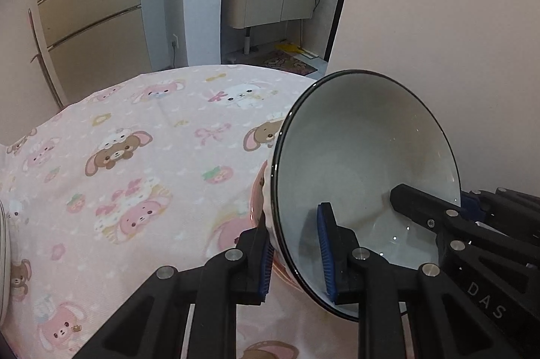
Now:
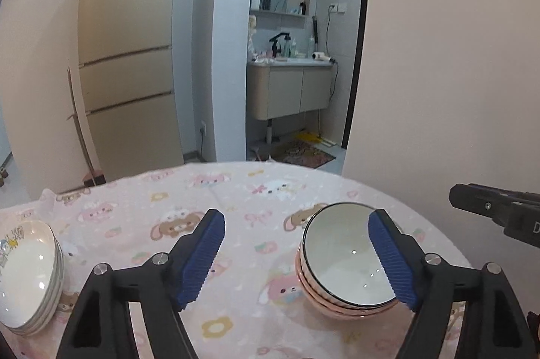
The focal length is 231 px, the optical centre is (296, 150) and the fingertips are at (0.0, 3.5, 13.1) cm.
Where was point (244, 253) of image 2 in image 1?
[190, 183]
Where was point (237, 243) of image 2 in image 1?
[181, 170]
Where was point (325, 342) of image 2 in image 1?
[293, 318]
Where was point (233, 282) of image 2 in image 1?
[172, 228]
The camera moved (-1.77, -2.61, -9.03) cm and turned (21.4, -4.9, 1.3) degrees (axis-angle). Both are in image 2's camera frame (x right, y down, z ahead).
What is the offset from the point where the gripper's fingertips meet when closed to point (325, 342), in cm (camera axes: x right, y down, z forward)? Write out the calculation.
Match in image 1: (293, 318)
Lens distortion: too large to triangulate
Depth by eye ≈ 17.7 cm
Right of the camera ≈ 2.9 cm
Down from the camera ≈ 20.0 cm
Offset = (right, down, depth) - fingertips = (2.9, 20.0, 17.7) - (0.0, 3.5, 13.1) = (2.9, 16.5, 4.6) cm
Between the fingers? no
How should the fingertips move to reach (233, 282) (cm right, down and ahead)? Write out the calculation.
Match in image 1: (172, 228)
Lens distortion: too large to triangulate
Depth by eye ≈ 23.9 cm
Right of the camera ≈ -7.7 cm
Down from the camera ≈ 16.0 cm
Offset = (right, down, depth) - fingertips = (-7.7, 16.0, 23.9) - (0.0, 3.5, 13.1) = (-7.7, 12.5, 10.8) cm
Between the fingers? no
